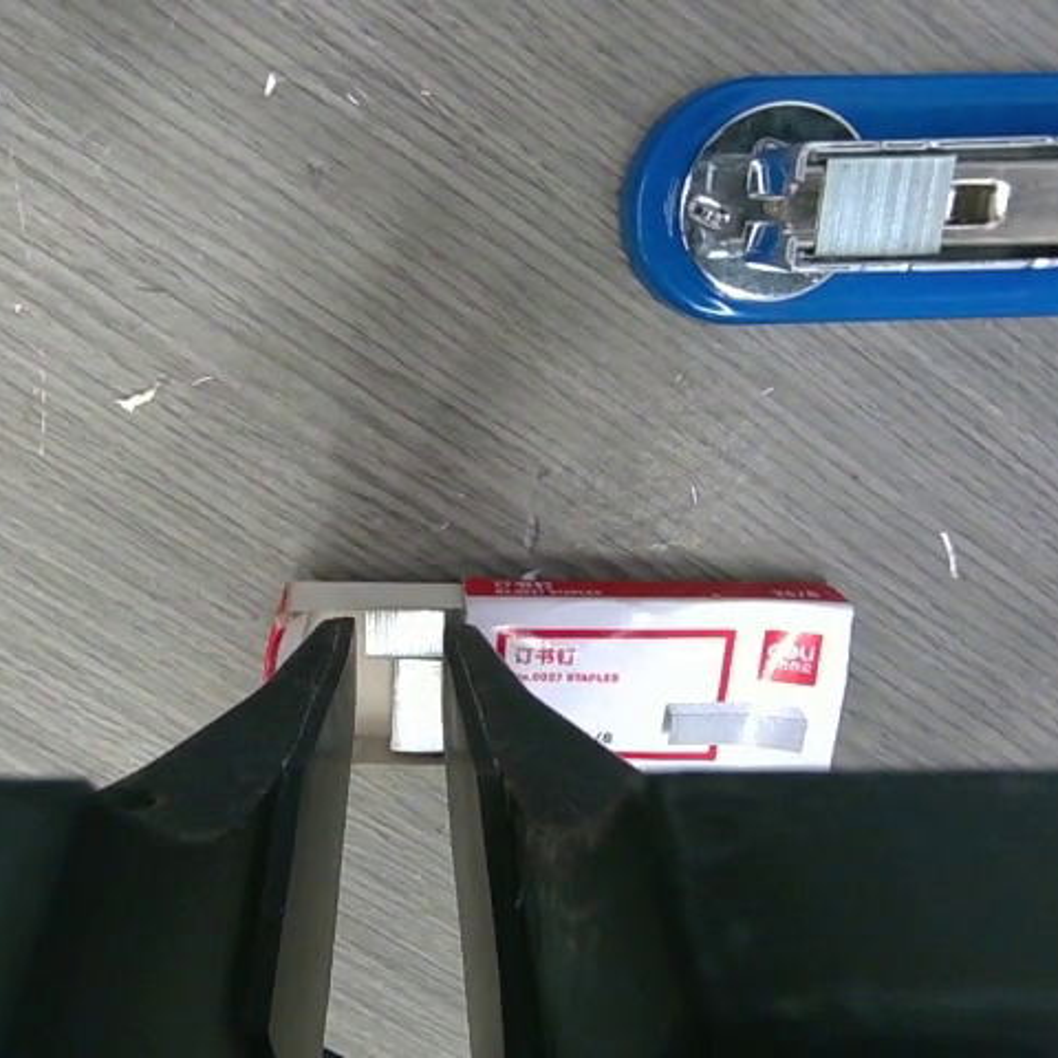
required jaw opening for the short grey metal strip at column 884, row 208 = 1.6 cm.
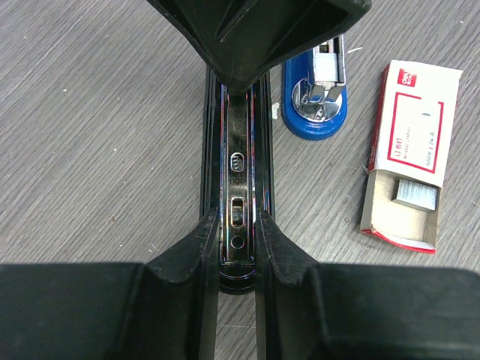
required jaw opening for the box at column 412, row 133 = 3.9 cm.
